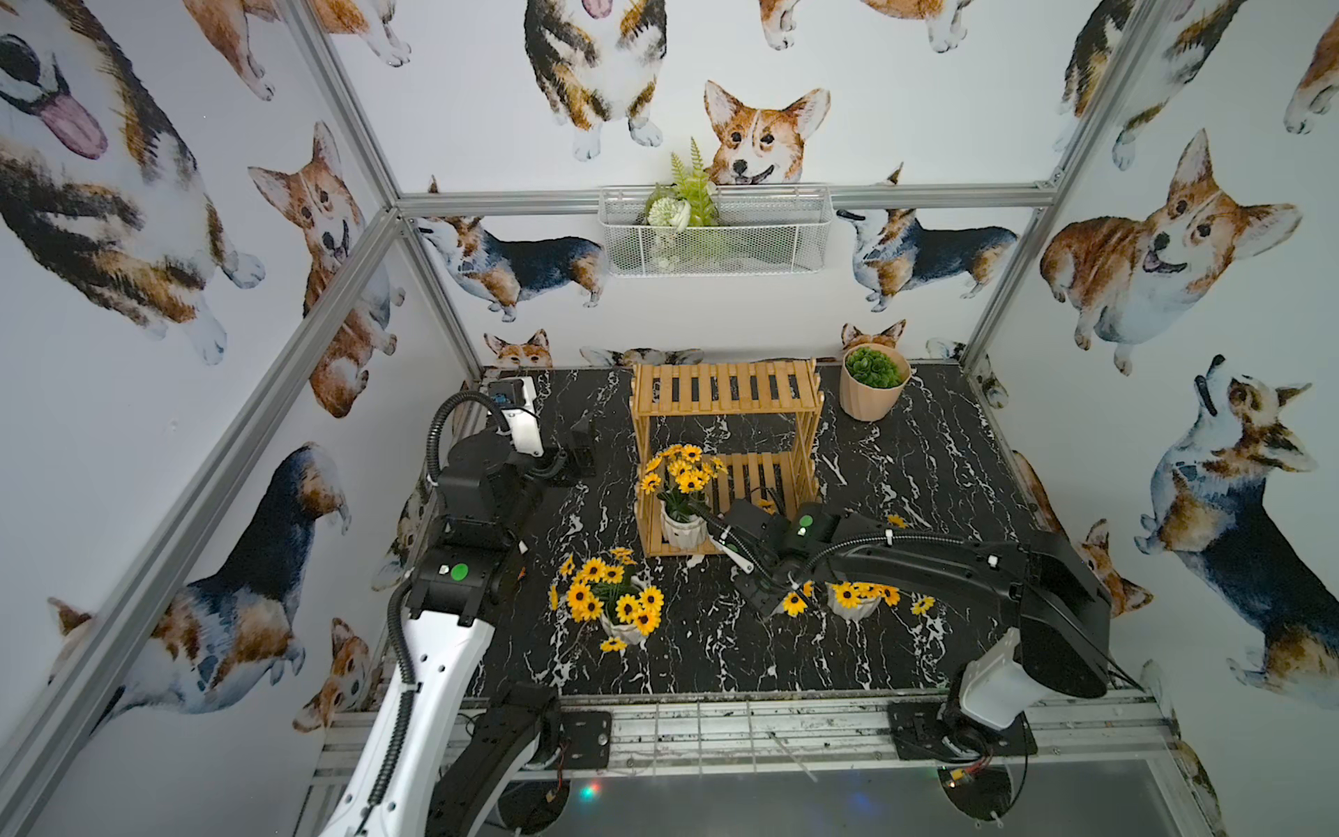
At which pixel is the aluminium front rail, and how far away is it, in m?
(641, 736), 0.764 m
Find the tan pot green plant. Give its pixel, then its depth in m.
(873, 376), 1.064 m
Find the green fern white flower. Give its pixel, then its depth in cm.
(687, 201), 83.4 cm
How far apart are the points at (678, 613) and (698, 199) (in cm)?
67.9
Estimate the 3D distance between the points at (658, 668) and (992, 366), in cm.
98.7
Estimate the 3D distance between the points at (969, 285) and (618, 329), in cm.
77.8
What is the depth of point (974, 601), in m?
0.480
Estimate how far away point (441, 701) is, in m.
0.426
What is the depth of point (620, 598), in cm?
75.4
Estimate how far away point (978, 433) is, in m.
1.121
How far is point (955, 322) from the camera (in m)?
1.205
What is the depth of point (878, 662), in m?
0.825
